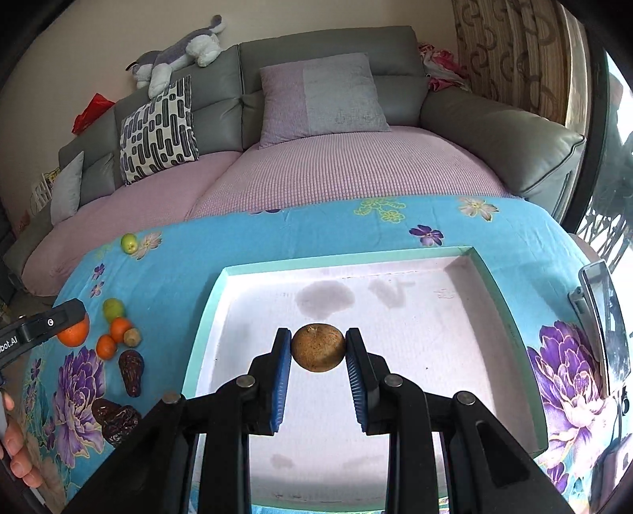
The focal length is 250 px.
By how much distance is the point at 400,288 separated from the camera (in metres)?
0.248

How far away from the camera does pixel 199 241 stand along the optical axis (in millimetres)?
372

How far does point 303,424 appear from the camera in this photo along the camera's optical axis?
0.160m

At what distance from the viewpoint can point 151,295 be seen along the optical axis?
0.296m

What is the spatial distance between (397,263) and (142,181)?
3.082 feet

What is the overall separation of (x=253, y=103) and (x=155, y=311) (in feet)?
2.875

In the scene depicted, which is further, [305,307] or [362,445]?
[305,307]

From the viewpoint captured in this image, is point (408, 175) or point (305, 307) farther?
point (408, 175)

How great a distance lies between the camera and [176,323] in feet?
0.839

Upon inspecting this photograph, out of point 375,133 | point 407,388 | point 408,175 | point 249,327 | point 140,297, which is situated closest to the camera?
point 407,388

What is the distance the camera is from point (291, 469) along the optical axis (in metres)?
0.133

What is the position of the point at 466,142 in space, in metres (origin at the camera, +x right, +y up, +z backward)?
(0.418, 0.330, -0.538)

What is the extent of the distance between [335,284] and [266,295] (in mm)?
77

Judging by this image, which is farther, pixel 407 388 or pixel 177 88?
pixel 177 88

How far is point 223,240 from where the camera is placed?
0.361m

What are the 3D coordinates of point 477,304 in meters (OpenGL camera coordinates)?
(0.171, -0.048, -0.216)

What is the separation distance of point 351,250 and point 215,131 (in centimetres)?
85.9

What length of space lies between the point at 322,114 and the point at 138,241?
0.602 m

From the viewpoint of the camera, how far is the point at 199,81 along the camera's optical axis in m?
0.777

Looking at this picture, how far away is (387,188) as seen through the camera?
0.423 m

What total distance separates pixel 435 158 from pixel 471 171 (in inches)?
3.50

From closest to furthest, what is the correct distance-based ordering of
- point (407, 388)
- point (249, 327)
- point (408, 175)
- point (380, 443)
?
point (407, 388) → point (380, 443) → point (249, 327) → point (408, 175)

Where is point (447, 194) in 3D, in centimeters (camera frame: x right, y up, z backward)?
(25.4, 12.6, -41.9)
